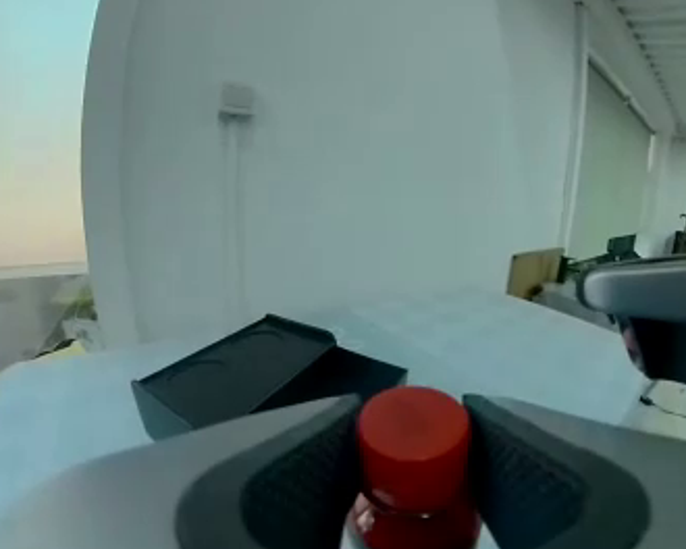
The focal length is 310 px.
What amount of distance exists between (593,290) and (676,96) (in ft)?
15.35

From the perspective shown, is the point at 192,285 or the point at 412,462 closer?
the point at 412,462

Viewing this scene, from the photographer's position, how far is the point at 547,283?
1627 mm

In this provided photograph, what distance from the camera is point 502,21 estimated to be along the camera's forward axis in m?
1.01

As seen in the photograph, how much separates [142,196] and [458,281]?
1.17 meters

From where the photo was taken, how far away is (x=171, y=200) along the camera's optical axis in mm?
731

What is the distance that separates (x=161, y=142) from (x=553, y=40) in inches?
77.01

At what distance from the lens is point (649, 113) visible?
95.39 inches

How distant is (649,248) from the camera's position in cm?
317.5

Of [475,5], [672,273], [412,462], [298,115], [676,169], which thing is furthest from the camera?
[676,169]

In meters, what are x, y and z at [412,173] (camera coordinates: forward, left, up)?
(1.034, -0.235, 0.353)

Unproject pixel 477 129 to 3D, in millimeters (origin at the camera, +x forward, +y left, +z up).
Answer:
(1122, -537, 599)

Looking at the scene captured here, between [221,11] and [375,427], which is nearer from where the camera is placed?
[375,427]

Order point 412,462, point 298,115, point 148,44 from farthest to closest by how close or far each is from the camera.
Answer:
point 298,115 → point 148,44 → point 412,462

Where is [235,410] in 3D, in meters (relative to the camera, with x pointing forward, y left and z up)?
(0.329, 0.117, -0.145)

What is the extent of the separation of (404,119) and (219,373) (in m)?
0.92

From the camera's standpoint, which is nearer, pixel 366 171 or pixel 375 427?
pixel 375 427

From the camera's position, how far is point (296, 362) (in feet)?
1.39

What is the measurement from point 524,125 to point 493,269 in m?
0.75

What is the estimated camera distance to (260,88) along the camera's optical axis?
0.74 meters

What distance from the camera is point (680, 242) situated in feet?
9.16

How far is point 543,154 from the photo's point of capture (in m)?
1.40

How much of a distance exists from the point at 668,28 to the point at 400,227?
2.84 meters
